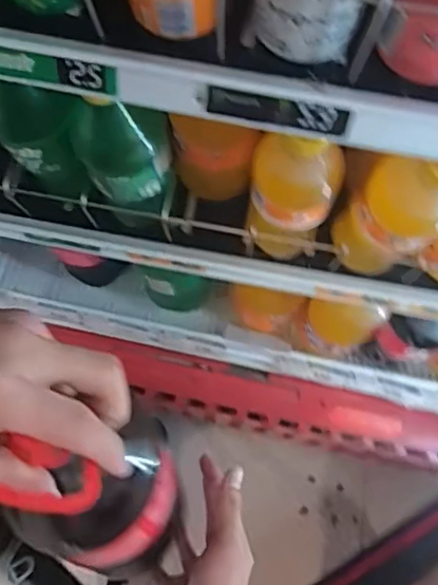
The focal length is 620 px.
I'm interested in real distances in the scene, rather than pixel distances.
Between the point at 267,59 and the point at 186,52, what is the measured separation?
45mm

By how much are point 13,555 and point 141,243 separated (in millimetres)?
281

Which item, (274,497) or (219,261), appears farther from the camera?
(274,497)

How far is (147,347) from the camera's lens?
1.03 meters

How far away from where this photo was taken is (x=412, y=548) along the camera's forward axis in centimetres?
93.8

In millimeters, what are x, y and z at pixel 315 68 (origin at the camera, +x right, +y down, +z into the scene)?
(52, -122, 322)

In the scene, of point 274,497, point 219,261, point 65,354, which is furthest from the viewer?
point 274,497

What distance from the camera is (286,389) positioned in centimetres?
103.0

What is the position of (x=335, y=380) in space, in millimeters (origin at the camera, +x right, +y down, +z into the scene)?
(170, 121, 961)

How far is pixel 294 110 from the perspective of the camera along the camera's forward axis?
32.8 centimetres

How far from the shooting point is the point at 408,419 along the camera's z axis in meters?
1.02

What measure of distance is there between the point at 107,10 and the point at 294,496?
4.099ft

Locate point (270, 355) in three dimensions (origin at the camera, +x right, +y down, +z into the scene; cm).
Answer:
(7.5, 8.4, 95.1)

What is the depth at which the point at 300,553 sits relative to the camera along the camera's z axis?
1380 millimetres

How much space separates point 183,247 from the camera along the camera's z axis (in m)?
0.60

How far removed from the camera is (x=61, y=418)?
30.9 centimetres

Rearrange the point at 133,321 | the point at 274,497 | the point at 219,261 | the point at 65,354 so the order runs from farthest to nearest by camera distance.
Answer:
the point at 274,497 > the point at 133,321 > the point at 219,261 > the point at 65,354

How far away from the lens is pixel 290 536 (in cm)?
139.3

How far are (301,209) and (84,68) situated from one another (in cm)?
18.3

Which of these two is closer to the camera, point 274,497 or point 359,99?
point 359,99

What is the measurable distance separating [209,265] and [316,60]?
0.31m

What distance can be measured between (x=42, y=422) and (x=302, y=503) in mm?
1182

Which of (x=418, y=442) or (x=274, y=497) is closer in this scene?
(x=418, y=442)
